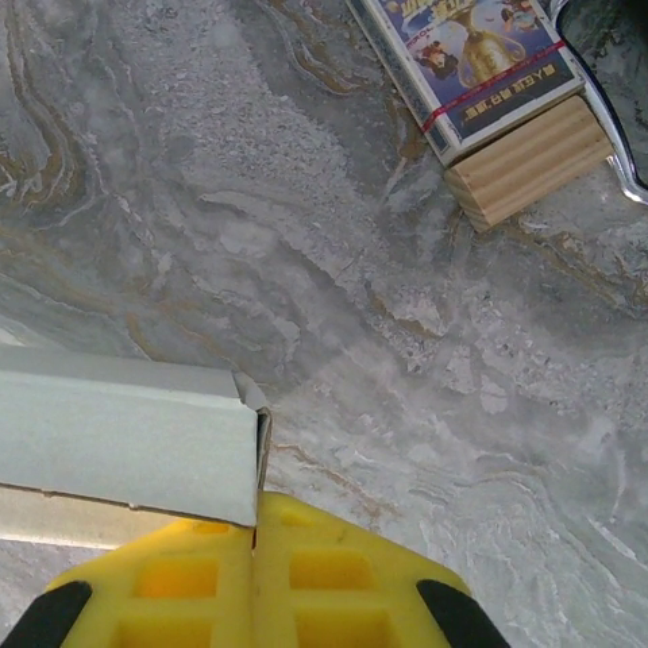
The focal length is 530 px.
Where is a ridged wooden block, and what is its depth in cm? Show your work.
Location: (562, 142)
Edges: (461, 203), (598, 123)
Span in pixels = sqrt((598 - 461)^2 + (203 - 123)^2) = 159 px
Actual span: about 6.2 cm
Distance from the camera = focal length * actual span / span in pixels = 530 * 6.2 / 159 = 20.7 cm
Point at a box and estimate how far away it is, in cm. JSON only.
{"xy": [475, 66], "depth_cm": 21.1}
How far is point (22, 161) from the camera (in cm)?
23.4
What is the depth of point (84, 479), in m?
0.088
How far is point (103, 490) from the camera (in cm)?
8.7
